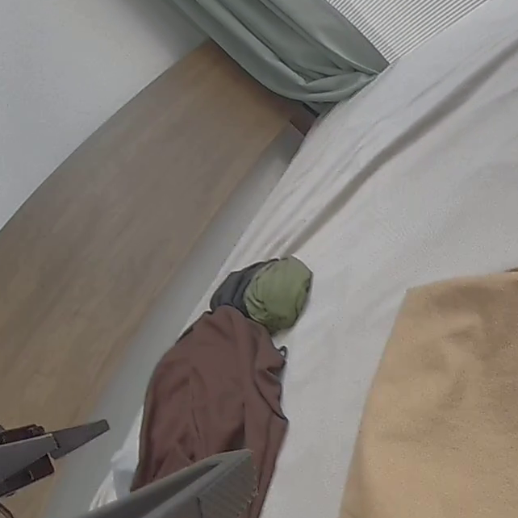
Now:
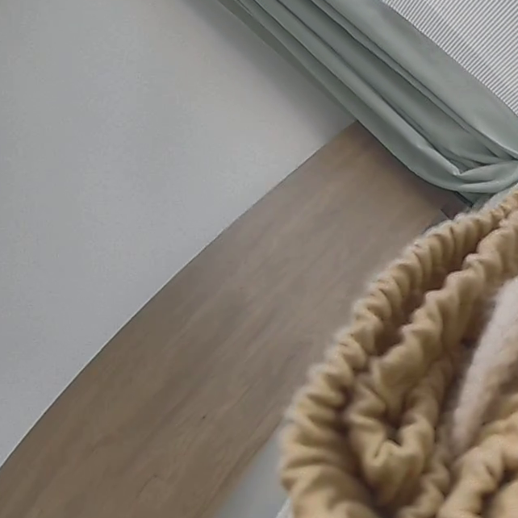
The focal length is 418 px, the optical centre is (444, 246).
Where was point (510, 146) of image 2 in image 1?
[352, 58]
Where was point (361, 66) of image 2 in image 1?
out of view
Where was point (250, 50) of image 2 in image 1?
out of view
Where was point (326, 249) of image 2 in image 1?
[181, 155]
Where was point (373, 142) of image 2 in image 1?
[225, 58]
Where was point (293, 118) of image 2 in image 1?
[149, 36]
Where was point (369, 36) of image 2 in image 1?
out of view
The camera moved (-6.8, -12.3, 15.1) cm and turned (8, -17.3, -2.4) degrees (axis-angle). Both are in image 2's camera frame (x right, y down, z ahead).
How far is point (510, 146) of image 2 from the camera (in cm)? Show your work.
In image 1: (352, 58)
Lens distortion: too large to triangulate
Estimated depth ~ 120.3 cm
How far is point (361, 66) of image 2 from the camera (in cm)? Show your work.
In image 1: out of view, so can't triangulate
Estimated depth ~ 114.2 cm
